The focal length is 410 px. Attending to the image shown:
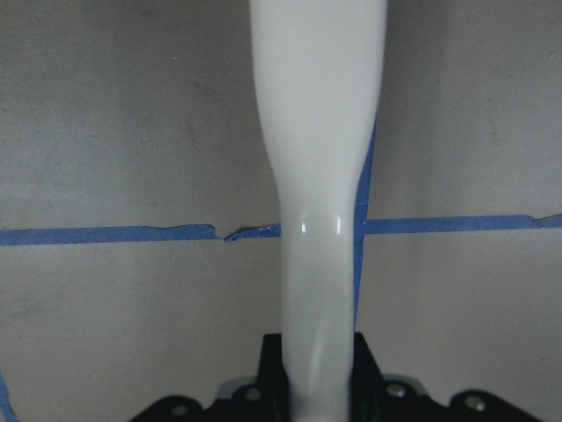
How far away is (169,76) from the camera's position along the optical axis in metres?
0.20

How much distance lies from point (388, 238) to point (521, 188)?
0.08 m

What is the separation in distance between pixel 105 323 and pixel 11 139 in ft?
0.40

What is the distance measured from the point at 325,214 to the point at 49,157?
0.16 metres

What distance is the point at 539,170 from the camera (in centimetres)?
23.3

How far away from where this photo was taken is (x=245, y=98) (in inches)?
8.06

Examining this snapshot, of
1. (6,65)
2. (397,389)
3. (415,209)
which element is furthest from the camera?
(415,209)

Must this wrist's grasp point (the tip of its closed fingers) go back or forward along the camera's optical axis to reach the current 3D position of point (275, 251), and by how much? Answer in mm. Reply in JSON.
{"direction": "forward", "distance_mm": 84}

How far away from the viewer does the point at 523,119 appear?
0.22 metres

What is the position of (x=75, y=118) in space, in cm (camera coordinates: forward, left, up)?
(20.3, 10.5, 4.5)

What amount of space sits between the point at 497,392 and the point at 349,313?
25.7cm

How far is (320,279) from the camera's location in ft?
0.40

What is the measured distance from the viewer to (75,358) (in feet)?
0.88

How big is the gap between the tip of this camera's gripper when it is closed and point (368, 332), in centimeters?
12.7

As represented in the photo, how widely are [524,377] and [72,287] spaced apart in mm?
326

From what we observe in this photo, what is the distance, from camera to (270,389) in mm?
116

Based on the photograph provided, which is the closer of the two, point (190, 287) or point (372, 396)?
point (372, 396)

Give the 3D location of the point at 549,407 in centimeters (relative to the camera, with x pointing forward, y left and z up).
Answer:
(32.3, -21.1, -16.0)

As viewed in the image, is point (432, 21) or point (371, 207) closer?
point (432, 21)

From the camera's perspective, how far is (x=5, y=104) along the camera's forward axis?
0.20 metres

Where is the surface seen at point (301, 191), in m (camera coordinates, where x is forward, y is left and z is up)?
(0.121, -0.005, 0.005)

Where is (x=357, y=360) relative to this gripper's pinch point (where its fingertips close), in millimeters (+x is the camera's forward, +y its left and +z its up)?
(-24, -13, 9)

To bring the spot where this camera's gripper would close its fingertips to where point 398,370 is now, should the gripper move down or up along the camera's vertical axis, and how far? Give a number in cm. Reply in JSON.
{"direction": "down", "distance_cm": 5.8}

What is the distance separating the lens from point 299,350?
125 mm

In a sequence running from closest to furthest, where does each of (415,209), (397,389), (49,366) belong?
(397,389) → (415,209) → (49,366)

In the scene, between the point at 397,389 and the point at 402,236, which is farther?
the point at 402,236

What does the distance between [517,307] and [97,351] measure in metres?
0.28
